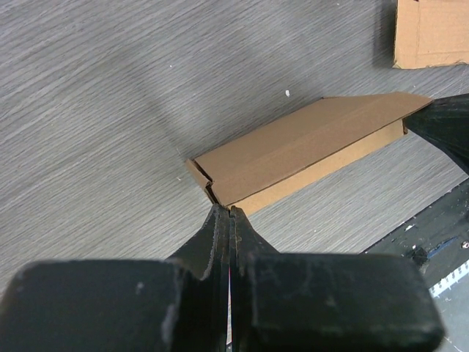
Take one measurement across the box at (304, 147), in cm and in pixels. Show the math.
Actual size ≈ 13.4 cm
Edges: (206, 192), (418, 95)
Apparent size = √((418 - 206)² + (192 - 95)²) = 233 px
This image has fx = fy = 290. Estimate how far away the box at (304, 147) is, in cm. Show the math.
Depth = focal length × actual size / apparent size = 290 × 13.4 / 233 = 16.7 cm
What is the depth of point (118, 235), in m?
0.229
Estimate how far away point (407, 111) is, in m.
0.158
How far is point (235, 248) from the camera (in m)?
0.090
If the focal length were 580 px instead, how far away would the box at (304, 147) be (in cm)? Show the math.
Depth = focal length × actual size / apparent size = 580 × 13.4 / 233 = 33.4 cm
